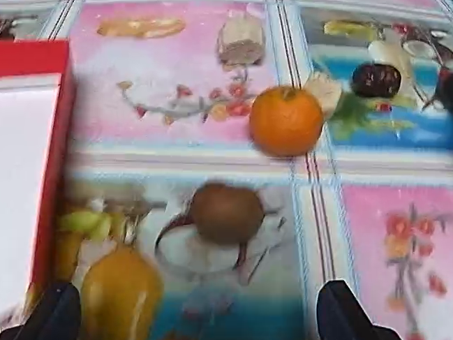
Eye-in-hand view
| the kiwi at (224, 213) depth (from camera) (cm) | 14.8 |
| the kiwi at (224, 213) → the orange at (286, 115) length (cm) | 5.2 |
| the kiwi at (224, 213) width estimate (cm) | 2.7 |
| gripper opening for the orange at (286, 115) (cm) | 3.2 |
